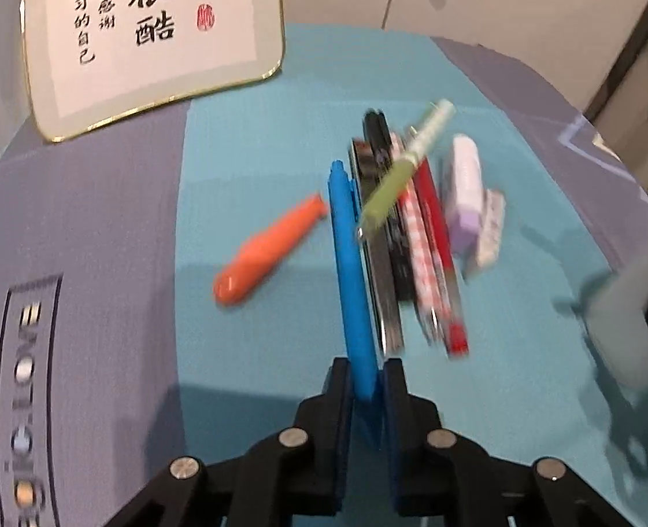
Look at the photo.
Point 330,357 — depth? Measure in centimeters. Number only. 13.3
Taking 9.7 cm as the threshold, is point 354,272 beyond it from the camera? yes
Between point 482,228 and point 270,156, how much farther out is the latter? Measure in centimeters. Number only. 3.7
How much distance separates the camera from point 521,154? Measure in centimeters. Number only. 23.2
